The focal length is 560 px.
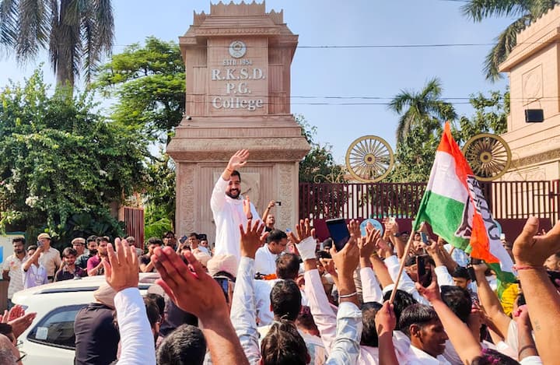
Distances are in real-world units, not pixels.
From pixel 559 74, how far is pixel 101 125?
49.0 feet

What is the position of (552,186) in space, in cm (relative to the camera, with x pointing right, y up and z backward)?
(809, -12, -1669)

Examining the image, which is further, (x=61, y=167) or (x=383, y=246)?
(x=61, y=167)

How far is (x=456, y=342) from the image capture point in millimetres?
2469

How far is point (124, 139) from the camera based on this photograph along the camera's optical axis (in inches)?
633

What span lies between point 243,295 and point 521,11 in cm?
2398

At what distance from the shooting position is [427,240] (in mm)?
6648

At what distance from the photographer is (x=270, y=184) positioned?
48.0 feet

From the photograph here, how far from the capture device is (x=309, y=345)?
3035mm

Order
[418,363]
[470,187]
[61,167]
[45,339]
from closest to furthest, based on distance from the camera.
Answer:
1. [418,363]
2. [470,187]
3. [45,339]
4. [61,167]

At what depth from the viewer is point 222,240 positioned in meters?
5.77

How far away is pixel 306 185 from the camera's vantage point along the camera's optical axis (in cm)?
1573

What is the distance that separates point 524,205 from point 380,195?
6149mm

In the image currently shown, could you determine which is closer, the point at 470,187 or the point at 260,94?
the point at 470,187

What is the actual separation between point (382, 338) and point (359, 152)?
13526 millimetres

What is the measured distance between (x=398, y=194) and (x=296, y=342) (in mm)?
16094

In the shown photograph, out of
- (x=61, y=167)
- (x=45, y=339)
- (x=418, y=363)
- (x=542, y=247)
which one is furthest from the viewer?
(x=61, y=167)

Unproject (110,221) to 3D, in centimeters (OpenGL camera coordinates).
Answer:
(-455, -104, -1507)

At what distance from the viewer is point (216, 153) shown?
48.0 ft

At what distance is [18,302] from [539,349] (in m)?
4.51

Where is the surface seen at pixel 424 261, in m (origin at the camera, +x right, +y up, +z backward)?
(1.20, -0.65, -4.69)

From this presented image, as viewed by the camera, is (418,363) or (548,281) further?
(418,363)

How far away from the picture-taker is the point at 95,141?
624 inches
